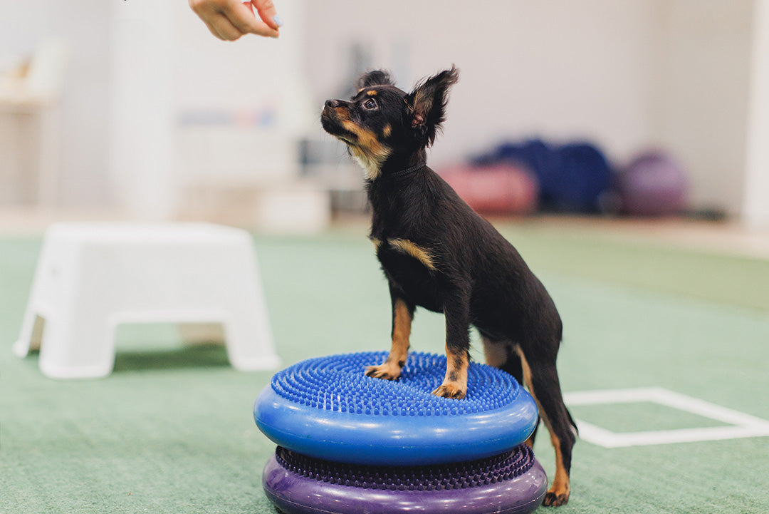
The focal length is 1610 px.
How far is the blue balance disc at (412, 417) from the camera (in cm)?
216.4
